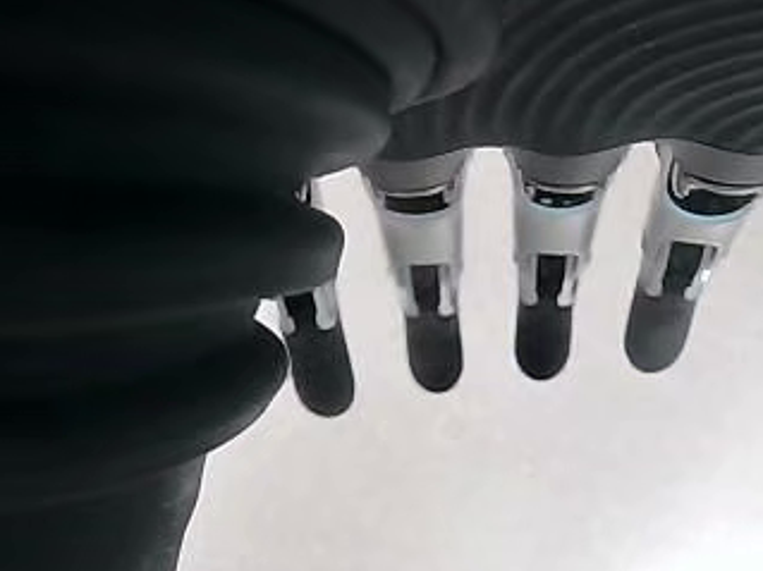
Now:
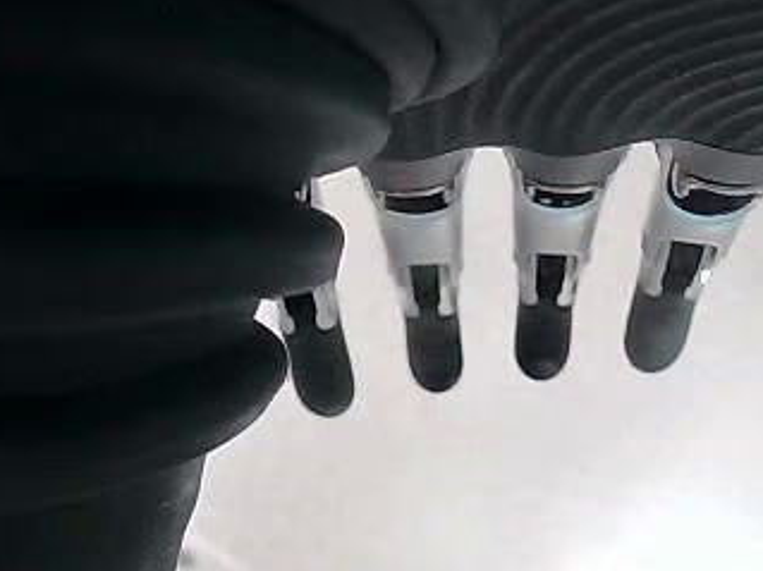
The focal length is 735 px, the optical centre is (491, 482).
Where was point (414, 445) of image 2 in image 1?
[450, 463]
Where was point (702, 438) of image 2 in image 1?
[747, 432]
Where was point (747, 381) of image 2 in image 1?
out of view
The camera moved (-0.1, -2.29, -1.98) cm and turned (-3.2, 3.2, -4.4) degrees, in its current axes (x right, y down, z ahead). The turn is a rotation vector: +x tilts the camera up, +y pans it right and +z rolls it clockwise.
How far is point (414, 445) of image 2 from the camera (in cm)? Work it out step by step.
Match in image 1: (450, 463)
Lens distortion: small
With the camera's turn undone = (450, 463) rotated by (3.2, -3.2, 4.4) degrees = (412, 417)
Parallax in y = 417 − 445 = -28 px
Pixels from centre = 417 − 482 = -65 px
Depth = (focal length × move down − pixels from centre × move ahead) ÷ parallax = (735 × (-2.29) − (-65) × (-1.98)) ÷ (-28) = (-1683.15 − 128.7) ÷ (-28) = -1811.85 ÷ (-28) = 64.7 cm
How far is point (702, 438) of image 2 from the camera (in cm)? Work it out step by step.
Match in image 1: (747, 432)
Lens distortion: small
With the camera's turn undone = (747, 432) rotated by (3.2, -3.2, 4.4) degrees = (707, 410)
Parallax in y = 410 − 438 = -28 px
Pixels from centre = 410 − 482 = -72 px
Depth = (focal length × move down − pixels from centre × move ahead) ÷ parallax = (735 × (-2.29) − (-72) × (-1.98)) ÷ (-28) = (-1683.15 − 142.56) ÷ (-28) = -1825.71 ÷ (-28) = 65.2 cm
